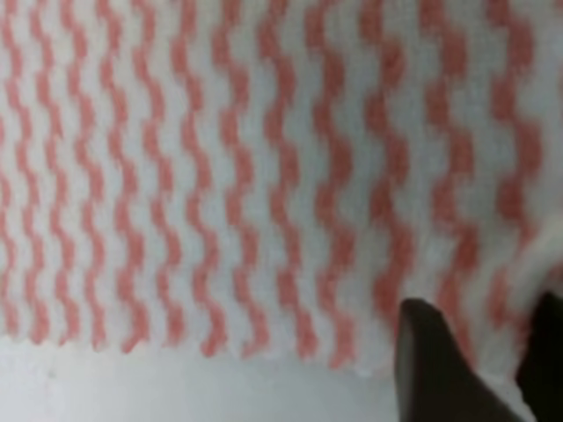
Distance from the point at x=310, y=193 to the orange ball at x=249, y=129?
No orange ball in view, so I can't say.
